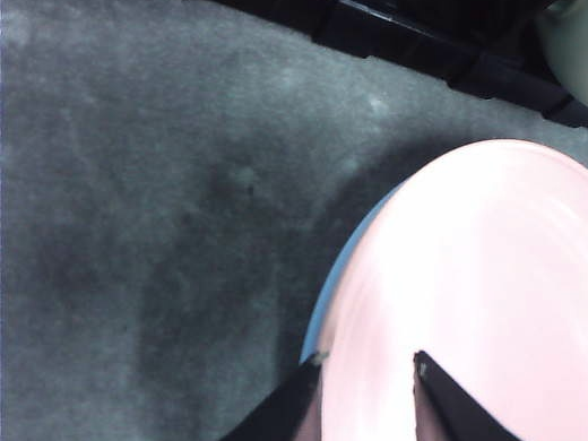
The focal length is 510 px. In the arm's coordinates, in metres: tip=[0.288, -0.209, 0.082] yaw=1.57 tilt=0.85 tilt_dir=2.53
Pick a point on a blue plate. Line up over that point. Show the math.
Blue plate: pixel (323, 302)
Where the gripper would land: (278, 380)
Gap right in the picture ≈ -0.004 m
Gap up in the picture ≈ 0.019 m
Picture right, in the arm's axes = (cos(yaw), sin(yaw)) = (cos(1.57), sin(1.57)) = (0.001, 1.000)
Picture up, in the arm's axes = (-sin(yaw), cos(yaw)) = (-1.000, 0.001)
Move = gap right × picture right + gap up × picture up = -0.004 × (0.001, 1.000) + 0.019 × (-1.000, 0.001) = (-0.019, -0.004) m
Target = tip + move = (0.288, -0.209) + (-0.019, -0.004) = (0.269, -0.213) m
Length of the move = √((-0.019)² + (-0.004)²) = 0.019 m
Lined up already (within 0.02 m)? 0.019 < 0.02, so yes
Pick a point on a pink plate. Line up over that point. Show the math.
Pink plate: pixel (509, 313)
Where the gripper would land: (278, 380)
Gap right in the picture ≈ 0.099 m
Gap up in the picture ≈ 0.029 m
Picture right, in the arm's axes = (cos(yaw), sin(yaw)) = (cos(1.57), sin(1.57)) = (0.001, 1.000)
Picture up, in the arm's axes = (-sin(yaw), cos(yaw)) = (-1.000, 0.001)
Move = gap right × picture right + gap up × picture up = 0.099 × (0.001, 1.000) + 0.029 × (-1.000, 0.001) = (-0.029, 0.099) m
Target = tip + move = (0.288, -0.209) + (-0.029, 0.099) = (0.259, -0.110) m
Length of the move = √((-0.029)² + 0.099²) = 0.103 m
Lined up already (within 0.02 m)? 0.103 ≥ 0.02, so no
